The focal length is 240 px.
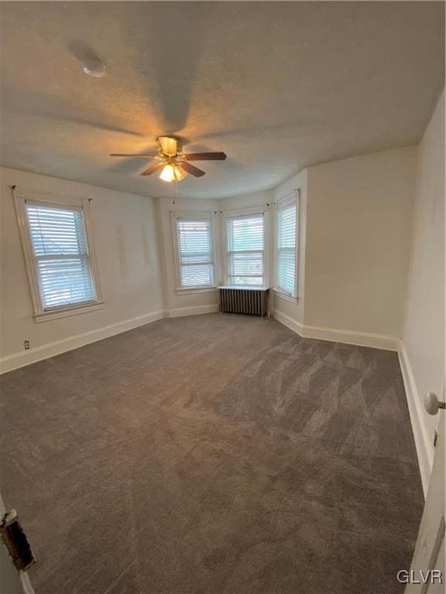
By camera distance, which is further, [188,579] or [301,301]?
[301,301]

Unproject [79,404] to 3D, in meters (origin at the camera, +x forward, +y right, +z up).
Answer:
(2.36, -1.39, -1.05)

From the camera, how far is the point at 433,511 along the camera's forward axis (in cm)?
73

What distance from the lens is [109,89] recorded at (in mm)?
1643

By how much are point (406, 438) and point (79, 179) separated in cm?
477

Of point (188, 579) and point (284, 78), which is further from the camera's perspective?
point (284, 78)

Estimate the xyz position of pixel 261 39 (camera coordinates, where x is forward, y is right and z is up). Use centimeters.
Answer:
(129, 20, 137)

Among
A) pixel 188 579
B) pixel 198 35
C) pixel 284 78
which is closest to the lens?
pixel 188 579

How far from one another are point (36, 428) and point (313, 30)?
10.9 ft

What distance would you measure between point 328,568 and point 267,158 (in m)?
3.50

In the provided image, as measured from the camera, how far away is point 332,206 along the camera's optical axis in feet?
10.9

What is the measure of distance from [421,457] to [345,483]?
562mm

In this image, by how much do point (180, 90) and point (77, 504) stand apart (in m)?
2.72

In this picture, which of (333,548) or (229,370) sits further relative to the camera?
(229,370)

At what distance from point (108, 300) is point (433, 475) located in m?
4.42

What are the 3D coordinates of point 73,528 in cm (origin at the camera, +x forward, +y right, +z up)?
(129, -80, -123)

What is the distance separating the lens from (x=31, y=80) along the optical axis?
154cm

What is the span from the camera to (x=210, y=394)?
7.97 feet

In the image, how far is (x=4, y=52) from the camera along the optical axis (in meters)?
1.33

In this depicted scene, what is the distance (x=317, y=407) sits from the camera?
85.4 inches

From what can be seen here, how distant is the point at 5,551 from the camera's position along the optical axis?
2.13ft

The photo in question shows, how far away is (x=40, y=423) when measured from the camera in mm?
2117

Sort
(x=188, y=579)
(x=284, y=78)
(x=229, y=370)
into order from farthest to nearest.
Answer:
(x=229, y=370)
(x=284, y=78)
(x=188, y=579)
